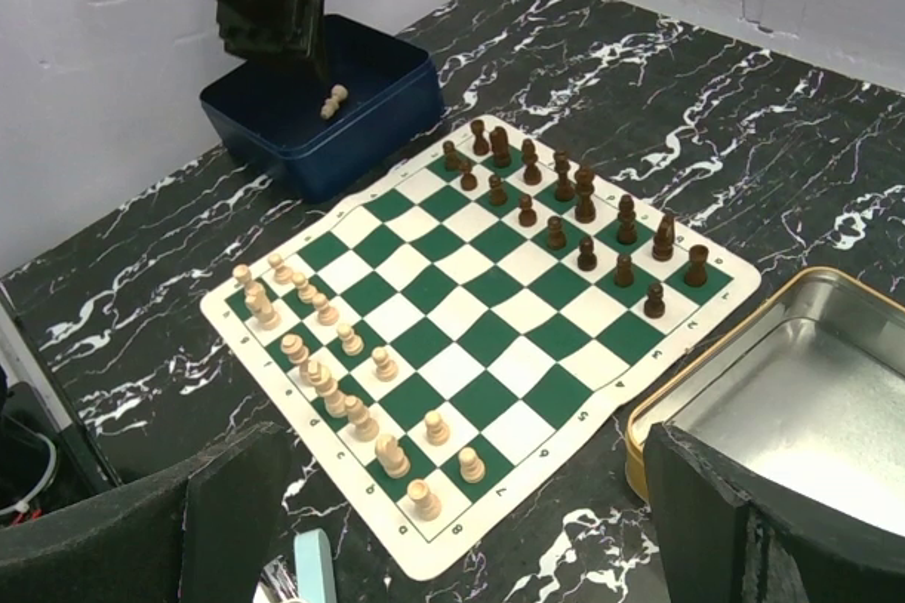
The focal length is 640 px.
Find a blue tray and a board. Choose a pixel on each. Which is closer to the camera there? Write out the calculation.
Blue tray: at (313, 151), depth ≈ 56.9 cm
Board: at (528, 347), depth ≈ 47.3 cm
Comparison: 47.3 < 56.9
Answer: board
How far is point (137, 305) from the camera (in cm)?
56.7
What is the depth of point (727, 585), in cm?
9.9
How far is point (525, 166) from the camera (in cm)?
59.3
